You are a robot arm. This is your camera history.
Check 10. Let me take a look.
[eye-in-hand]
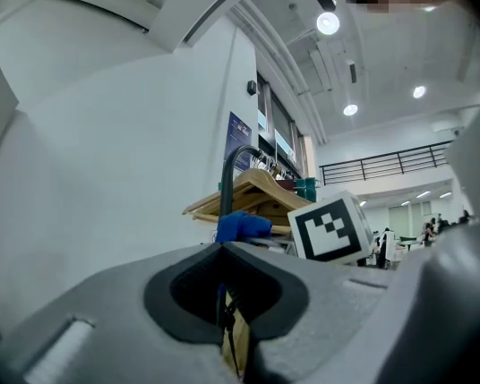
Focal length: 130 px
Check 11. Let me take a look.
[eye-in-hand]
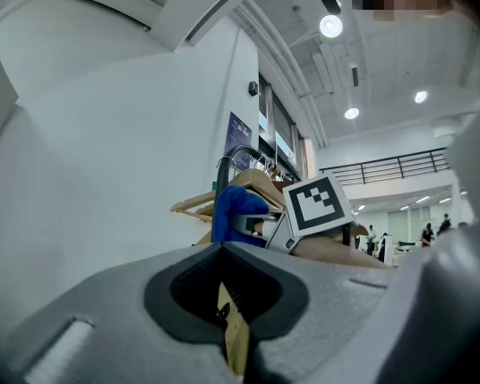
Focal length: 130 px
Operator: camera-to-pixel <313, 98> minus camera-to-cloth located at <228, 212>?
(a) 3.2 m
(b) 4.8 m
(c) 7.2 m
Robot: a
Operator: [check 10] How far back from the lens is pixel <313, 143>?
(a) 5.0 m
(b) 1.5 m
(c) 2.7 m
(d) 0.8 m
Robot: a
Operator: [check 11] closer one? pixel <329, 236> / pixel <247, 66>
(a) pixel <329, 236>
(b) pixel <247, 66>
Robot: a
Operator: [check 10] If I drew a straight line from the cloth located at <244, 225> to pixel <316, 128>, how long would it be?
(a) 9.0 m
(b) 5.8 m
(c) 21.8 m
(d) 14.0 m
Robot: b
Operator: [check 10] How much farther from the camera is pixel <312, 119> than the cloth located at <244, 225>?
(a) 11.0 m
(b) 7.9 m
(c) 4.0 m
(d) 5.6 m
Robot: c
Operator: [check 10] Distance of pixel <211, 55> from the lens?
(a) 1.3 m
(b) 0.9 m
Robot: b
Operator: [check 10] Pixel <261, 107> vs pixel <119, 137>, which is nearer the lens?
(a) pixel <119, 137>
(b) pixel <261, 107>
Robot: a
